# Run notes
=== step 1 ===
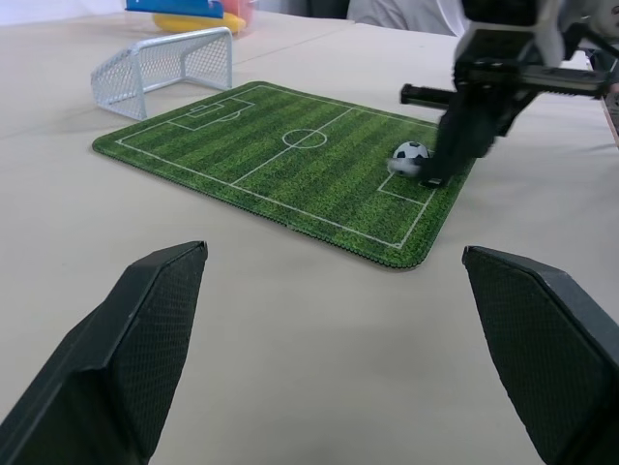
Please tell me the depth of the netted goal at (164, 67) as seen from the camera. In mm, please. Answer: 350
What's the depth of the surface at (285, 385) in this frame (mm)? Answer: 125
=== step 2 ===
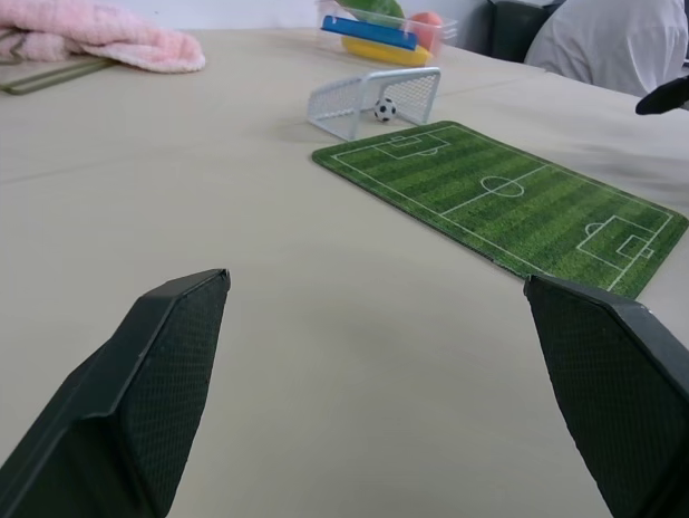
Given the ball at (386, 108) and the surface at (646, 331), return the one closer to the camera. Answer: surface at (646, 331)
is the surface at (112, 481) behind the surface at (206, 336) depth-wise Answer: no
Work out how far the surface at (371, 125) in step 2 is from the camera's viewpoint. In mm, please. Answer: 413
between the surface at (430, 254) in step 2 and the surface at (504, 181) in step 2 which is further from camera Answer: surface at (504, 181) in step 2
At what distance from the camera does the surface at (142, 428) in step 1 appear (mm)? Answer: 64
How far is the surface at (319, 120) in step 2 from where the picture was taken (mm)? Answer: 394
